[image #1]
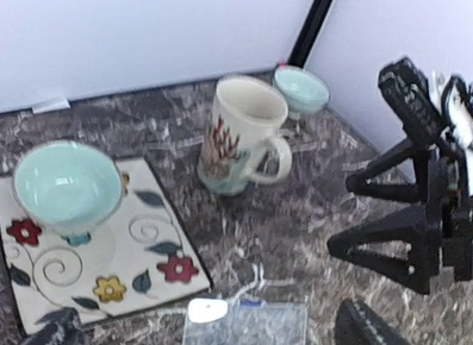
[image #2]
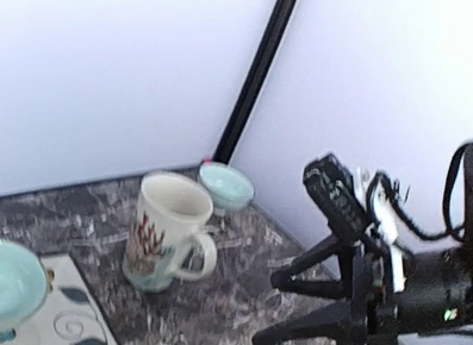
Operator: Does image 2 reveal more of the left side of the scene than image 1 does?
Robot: no
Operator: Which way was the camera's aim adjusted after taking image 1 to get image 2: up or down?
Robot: up
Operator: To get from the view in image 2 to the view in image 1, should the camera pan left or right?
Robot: left
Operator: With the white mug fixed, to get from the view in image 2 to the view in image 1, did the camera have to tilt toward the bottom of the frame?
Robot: yes
